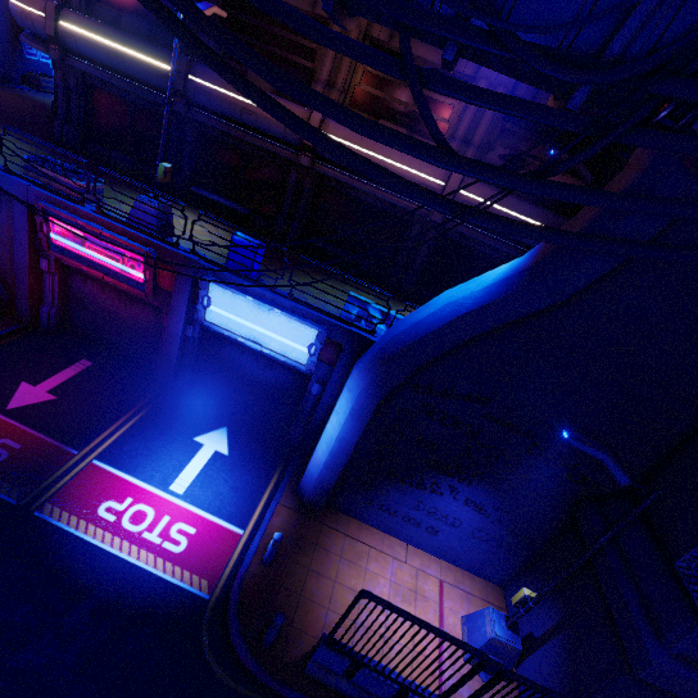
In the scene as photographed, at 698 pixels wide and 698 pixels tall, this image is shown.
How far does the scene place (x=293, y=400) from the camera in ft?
44.4

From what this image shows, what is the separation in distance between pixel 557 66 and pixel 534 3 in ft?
2.55

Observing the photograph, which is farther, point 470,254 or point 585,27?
point 470,254

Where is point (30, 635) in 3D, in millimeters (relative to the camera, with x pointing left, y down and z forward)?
(5745, 5166, 6990)

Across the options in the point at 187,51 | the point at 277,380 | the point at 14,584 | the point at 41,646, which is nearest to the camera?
the point at 41,646

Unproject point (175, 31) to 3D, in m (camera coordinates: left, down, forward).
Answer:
(2.02, -3.66, 4.70)

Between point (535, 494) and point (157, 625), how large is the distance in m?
8.89

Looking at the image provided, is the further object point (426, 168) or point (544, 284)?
point (426, 168)

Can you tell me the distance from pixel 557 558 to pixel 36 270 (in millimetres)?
17096

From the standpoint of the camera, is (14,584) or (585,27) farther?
(14,584)

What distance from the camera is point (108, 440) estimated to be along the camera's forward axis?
10955mm

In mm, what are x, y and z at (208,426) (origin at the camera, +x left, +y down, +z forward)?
(4503, 2488, 12806)

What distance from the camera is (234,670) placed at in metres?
7.79

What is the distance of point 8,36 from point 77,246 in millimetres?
20063

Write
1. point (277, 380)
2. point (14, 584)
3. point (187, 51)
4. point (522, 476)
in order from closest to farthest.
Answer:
point (14, 584) → point (522, 476) → point (277, 380) → point (187, 51)

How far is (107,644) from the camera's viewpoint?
733 centimetres

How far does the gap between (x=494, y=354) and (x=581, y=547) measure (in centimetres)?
501

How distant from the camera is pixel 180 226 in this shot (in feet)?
45.3

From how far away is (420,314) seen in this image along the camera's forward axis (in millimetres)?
9216

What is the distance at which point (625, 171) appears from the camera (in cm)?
779

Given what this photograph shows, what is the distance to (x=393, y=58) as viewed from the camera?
467 cm

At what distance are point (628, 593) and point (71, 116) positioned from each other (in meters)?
23.2

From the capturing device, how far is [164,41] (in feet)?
48.2
